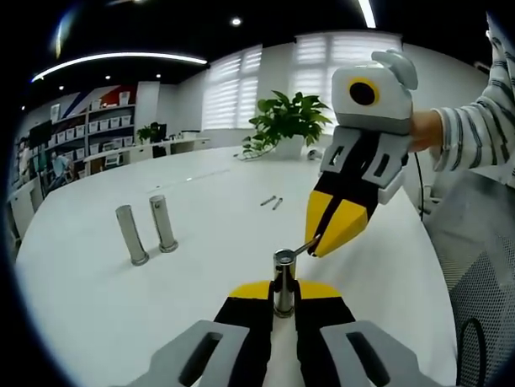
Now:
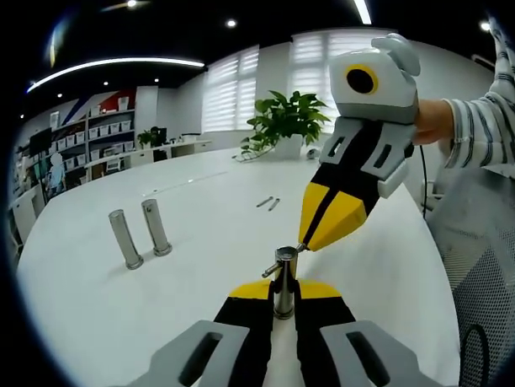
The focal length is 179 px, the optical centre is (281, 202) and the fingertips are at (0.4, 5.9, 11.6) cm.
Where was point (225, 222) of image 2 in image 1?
[230, 220]
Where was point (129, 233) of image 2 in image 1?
[136, 228]
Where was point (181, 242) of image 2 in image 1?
[186, 239]
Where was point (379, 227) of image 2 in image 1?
[377, 228]
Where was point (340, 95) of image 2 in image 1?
[342, 106]
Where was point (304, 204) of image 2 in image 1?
[308, 212]
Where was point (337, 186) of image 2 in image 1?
[340, 195]
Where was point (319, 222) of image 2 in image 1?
[324, 230]
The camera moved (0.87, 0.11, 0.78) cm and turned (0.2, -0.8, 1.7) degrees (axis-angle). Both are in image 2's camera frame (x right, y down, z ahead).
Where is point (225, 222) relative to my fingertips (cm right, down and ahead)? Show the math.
In image 1: (230, 220)
Lens distortion: small
Without the rotation = (230, 220) rotated by (-0.2, 0.8, -1.7) degrees = (233, 222)
Parallax in x = 233 - 225 = 8 px, too small to triangulate
Depth: about 25.8 cm
Right of the camera: about -8.4 cm
Down from the camera: about 2.9 cm
Offset = (right, down, depth) - fingertips = (-8.4, 2.9, 25.8) - (0.4, 5.9, 11.6) = (-8.8, -3.0, 14.2) cm
Between the fingers? no
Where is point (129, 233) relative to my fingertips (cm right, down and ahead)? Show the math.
In image 1: (136, 228)
Lens distortion: too large to triangulate
Depth: about 14.0 cm
Right of the camera: about -16.6 cm
Down from the camera: about 3.3 cm
Offset = (right, down, depth) - fingertips = (-16.6, 3.3, 14.0) - (0.4, 5.9, 11.6) = (-17.0, -2.6, 2.4) cm
Between the fingers? no
